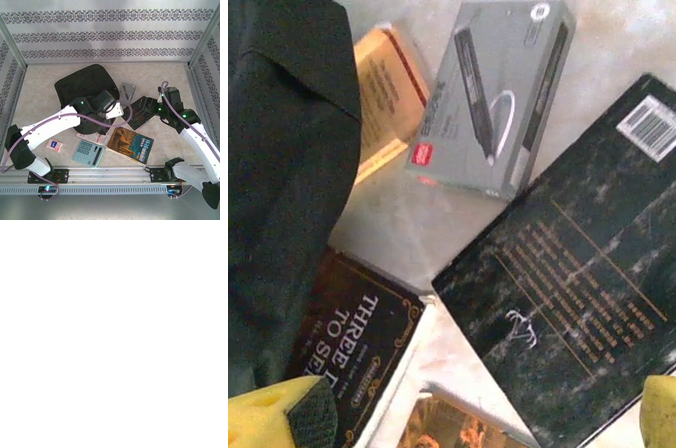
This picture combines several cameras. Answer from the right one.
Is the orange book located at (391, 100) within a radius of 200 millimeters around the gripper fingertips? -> No.
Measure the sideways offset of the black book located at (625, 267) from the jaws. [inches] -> Just about 3.3 inches to the right.
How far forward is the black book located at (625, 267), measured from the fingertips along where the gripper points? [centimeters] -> 16.8 centimeters in the pointing direction.
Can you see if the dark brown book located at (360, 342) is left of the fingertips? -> Yes.
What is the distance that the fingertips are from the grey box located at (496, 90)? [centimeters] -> I estimate 26.5 centimeters.
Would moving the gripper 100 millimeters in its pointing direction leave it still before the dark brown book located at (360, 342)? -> Yes.
